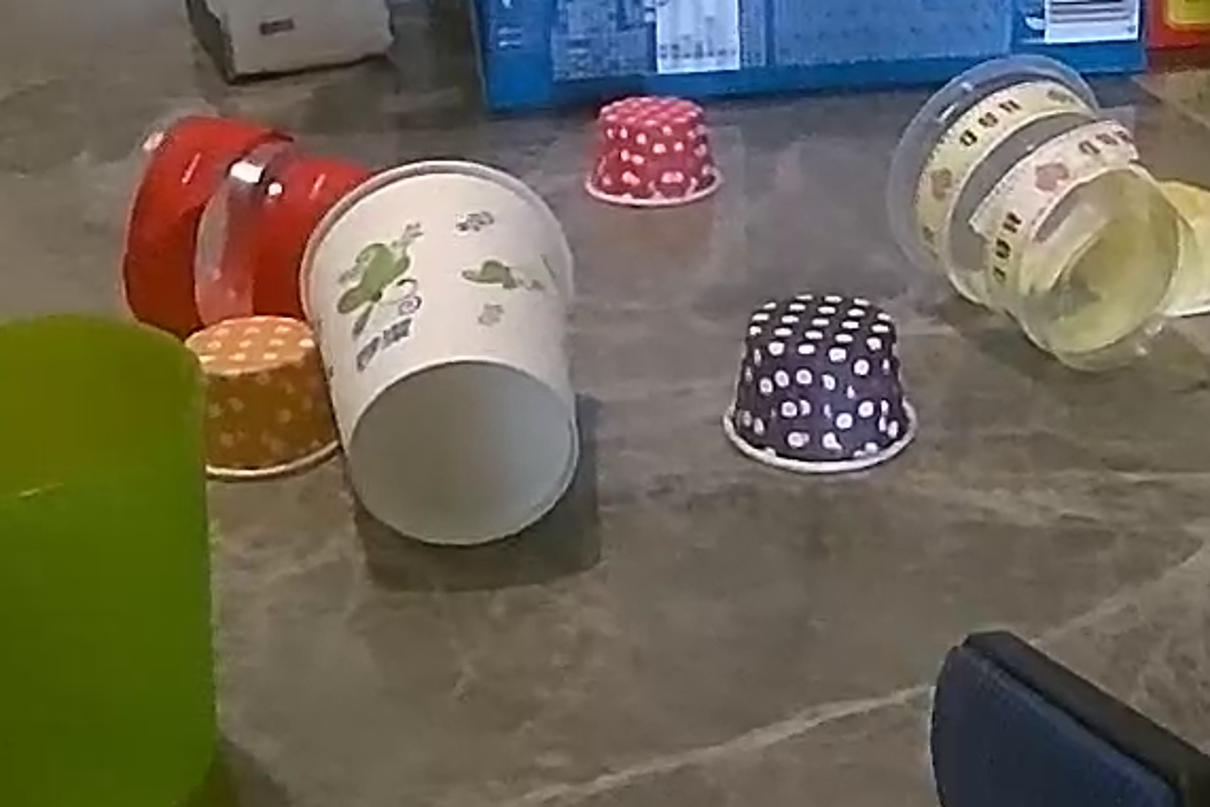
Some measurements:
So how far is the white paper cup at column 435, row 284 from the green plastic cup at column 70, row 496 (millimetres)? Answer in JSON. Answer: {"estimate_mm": 136}
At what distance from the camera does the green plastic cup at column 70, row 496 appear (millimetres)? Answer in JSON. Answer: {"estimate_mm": 240}
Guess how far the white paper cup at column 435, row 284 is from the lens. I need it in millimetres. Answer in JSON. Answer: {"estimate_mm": 360}
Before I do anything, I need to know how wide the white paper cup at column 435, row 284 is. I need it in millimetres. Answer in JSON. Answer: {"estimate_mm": 55}
